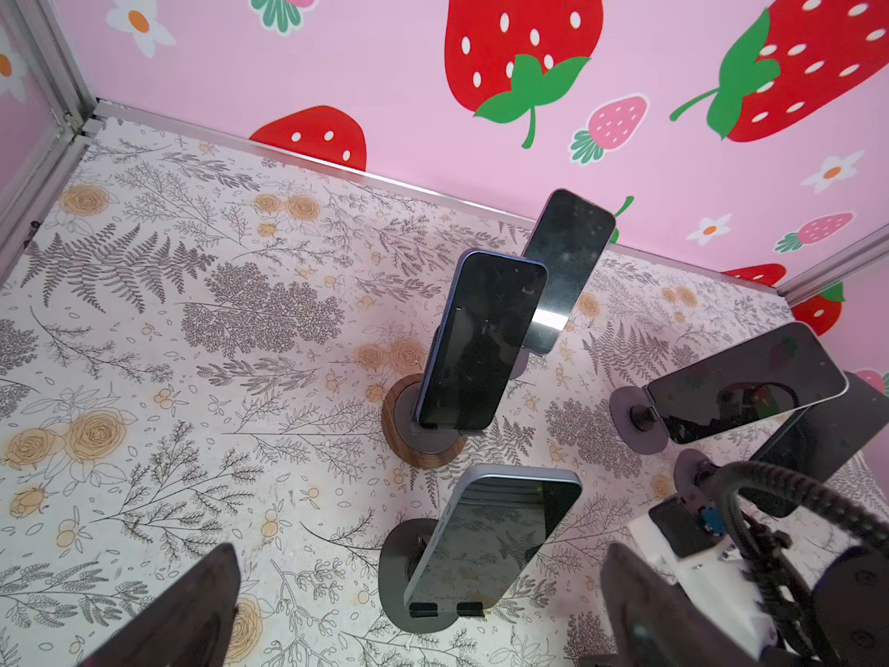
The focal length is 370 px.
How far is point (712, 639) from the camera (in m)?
0.063
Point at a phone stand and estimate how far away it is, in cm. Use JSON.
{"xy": [425, 448], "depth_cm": 36.9}
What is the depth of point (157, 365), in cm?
34.0
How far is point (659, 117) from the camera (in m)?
0.480
